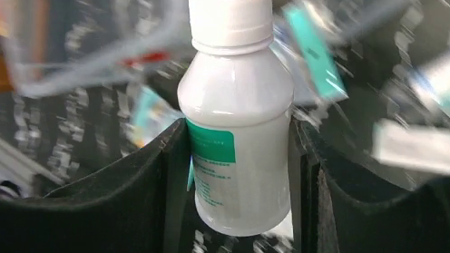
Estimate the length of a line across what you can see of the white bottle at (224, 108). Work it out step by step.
True size ≈ 3.9 cm
Edge pixels: (180, 108), (289, 108)
Apparent size = 289 - 180 = 109 px
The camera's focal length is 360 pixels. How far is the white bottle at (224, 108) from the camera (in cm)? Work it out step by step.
Distance = focal length · true size / apparent size = 360 · 3.9 / 109 = 12.9 cm
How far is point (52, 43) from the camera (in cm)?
50.5
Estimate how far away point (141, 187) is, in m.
0.080
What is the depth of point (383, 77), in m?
0.271
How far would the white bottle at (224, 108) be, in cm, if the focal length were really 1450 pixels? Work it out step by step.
Distance = focal length · true size / apparent size = 1450 · 3.9 / 109 = 51.9 cm
